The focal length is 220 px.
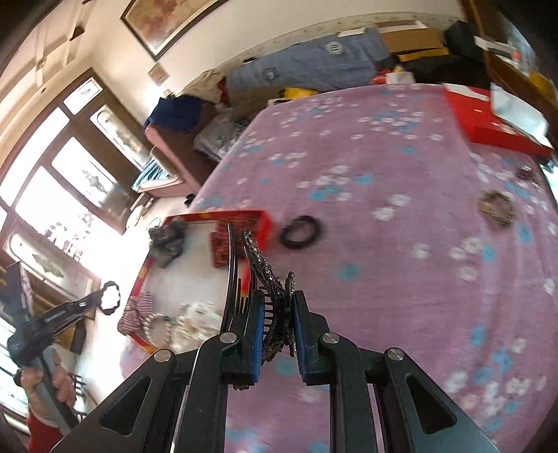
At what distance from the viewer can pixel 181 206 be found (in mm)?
2234

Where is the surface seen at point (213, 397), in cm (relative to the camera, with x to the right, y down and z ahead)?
(-1.8, 4.6, 4.9)

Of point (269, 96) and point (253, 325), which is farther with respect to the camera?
point (269, 96)

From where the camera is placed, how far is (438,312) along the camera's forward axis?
16.7cm

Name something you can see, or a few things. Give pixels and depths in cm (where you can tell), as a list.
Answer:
- brown bracelet (496, 208)
- dark beaded hair comb (269, 275): 11.8 cm
- red box (488, 118)

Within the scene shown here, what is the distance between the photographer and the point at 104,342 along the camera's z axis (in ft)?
5.526

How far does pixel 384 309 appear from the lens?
0.200 m

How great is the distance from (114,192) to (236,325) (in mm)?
3755

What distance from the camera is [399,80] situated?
0.691m

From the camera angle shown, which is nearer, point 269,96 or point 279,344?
point 279,344

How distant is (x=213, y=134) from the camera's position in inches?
61.59

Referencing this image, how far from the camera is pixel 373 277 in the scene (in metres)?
0.224

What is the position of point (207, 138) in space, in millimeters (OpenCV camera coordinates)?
(-562, -844, 1559)

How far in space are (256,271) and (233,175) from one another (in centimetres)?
40.2

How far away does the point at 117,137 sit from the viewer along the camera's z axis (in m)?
2.486

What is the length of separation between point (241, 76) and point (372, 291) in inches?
78.88

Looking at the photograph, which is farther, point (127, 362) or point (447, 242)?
point (127, 362)

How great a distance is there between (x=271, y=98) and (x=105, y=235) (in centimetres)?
344.8
